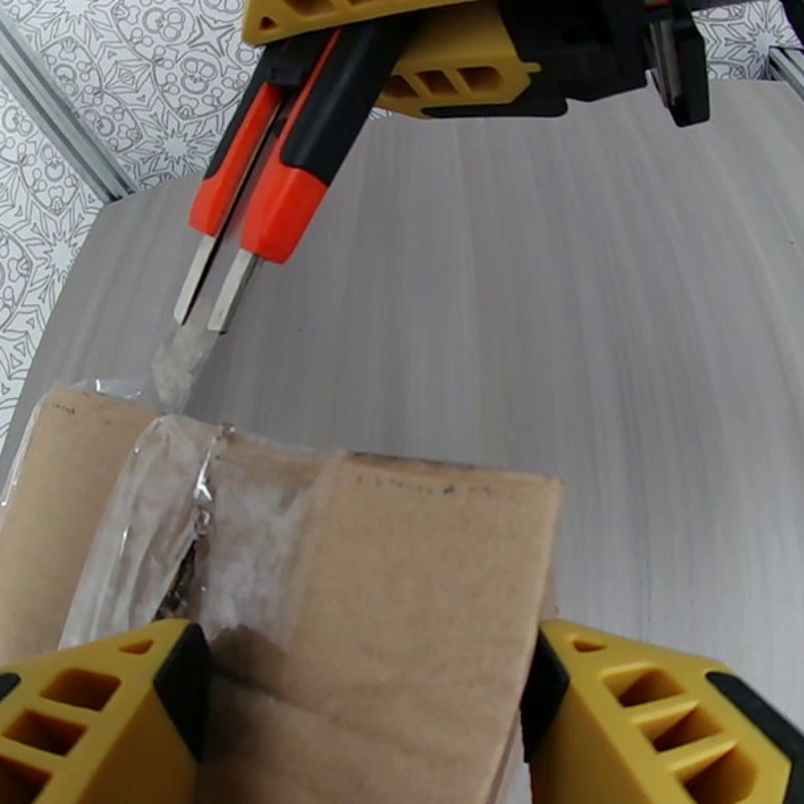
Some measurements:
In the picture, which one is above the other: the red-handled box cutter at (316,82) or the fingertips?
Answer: the red-handled box cutter at (316,82)
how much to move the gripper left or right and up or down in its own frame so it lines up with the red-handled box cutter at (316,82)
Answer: left 1.0cm; up 9.2cm
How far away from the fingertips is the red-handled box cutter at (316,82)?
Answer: 10.9cm
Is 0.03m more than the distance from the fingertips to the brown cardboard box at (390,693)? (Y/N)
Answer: Y
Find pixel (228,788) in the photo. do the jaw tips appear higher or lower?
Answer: higher
